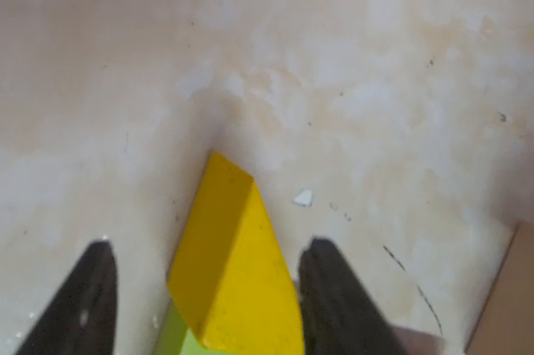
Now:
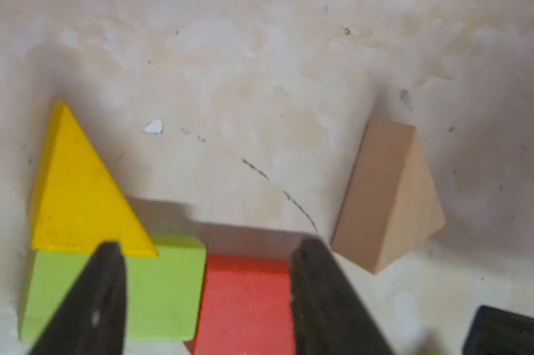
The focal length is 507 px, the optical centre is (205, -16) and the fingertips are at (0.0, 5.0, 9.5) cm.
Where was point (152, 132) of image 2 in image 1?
[301, 203]
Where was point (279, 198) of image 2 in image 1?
[412, 294]
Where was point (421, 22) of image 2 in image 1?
out of view
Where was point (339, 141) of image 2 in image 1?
[478, 238]
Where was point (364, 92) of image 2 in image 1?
[508, 187]
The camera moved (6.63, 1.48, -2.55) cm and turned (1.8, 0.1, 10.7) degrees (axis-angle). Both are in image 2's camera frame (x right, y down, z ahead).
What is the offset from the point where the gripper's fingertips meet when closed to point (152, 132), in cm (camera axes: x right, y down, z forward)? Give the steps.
In image 1: (301, 203)
Lens distortion: small
Without the rotation = (301, 203) rotated by (-1.8, -0.1, -10.7) degrees = (342, 200)
Parallax in x = 342 - 152 = 190 px
Pixels from centre = 342 - 205 = 137 px
Depth = (focal length * move right - pixels from centre * move ahead) / parallax = (507 * 6.63 - 137 * (-2.55)) / 190 = (3361.41 - (-349.35)) / 190 = 3710.76 / 190 = 19.5 cm
Right of the camera ~ -2.0 cm
Down from the camera ~ 5.3 cm
Offset = (right, down, depth) - fingertips = (-2.0, 5.3, 19.5) - (0.0, 5.0, 9.5) = (-2.0, 0.3, 10.0) cm
Would the fingertips close on that exact spot? no
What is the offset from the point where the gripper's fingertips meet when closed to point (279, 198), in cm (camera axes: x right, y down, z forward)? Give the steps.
In image 1: (412, 294)
Lens distortion: small
Without the rotation = (412, 294) rotated by (-1.8, -0.1, -10.7) degrees = (471, 271)
Parallax in x = 471 - 279 = 192 px
Pixels from centre = 471 - 205 = 266 px
Depth = (focal length * move right - pixels from centre * move ahead) / parallax = (507 * 6.63 - 266 * (-2.55)) / 192 = (3361.41 - (-678.3)) / 192 = 4039.71 / 192 = 21.0 cm
Right of the camera ~ 3.1 cm
Down from the camera ~ 8.3 cm
Offset = (right, down, depth) - fingertips = (3.1, 8.3, 21.0) - (0.0, 5.0, 9.5) = (3.1, 3.3, 11.5) cm
Would the fingertips close on that exact spot? no
